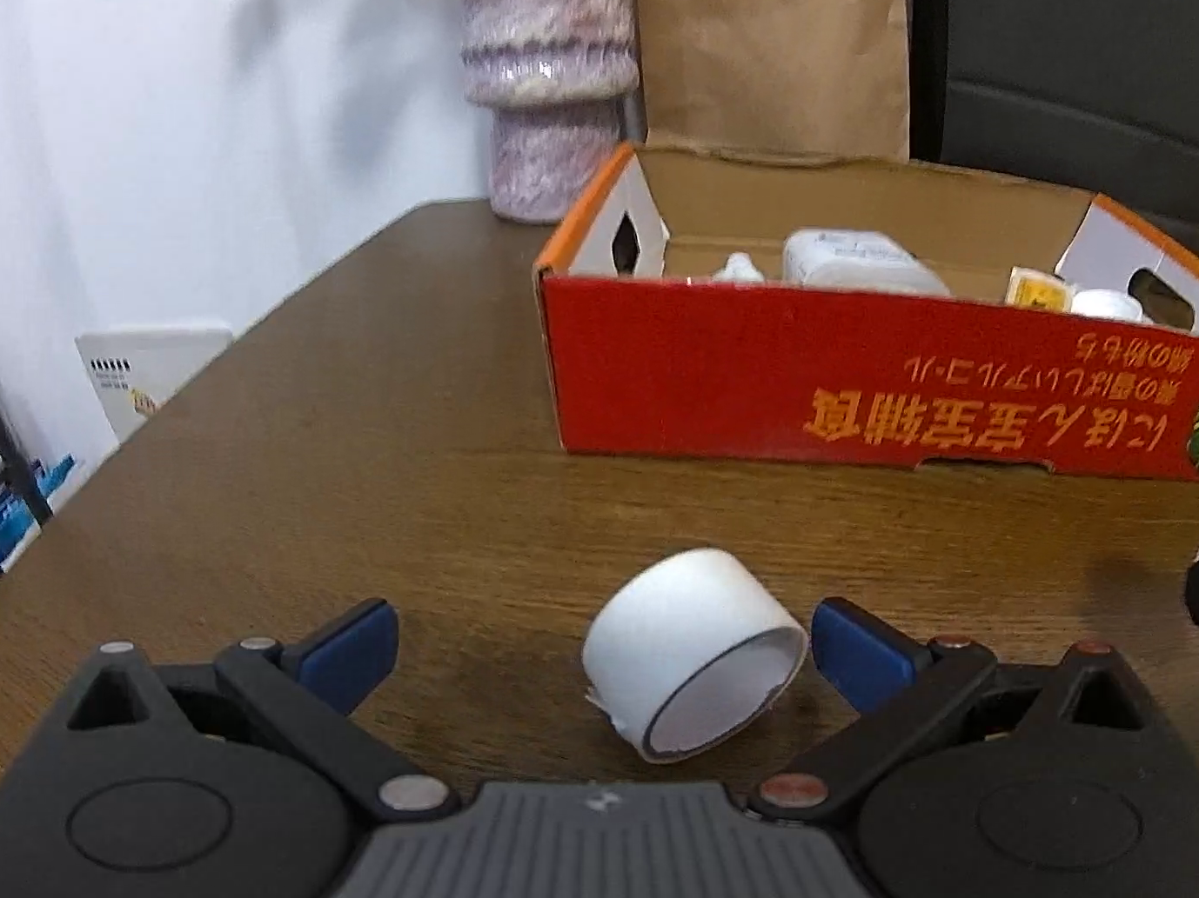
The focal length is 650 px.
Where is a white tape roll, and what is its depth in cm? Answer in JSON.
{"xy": [694, 646], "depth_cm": 11.7}
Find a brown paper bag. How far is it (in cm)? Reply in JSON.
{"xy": [772, 3], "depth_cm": 38.1}
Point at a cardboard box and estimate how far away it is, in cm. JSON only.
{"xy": [665, 363], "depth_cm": 20.7}
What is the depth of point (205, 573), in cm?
19.5
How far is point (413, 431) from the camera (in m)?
0.258
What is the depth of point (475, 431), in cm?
25.6
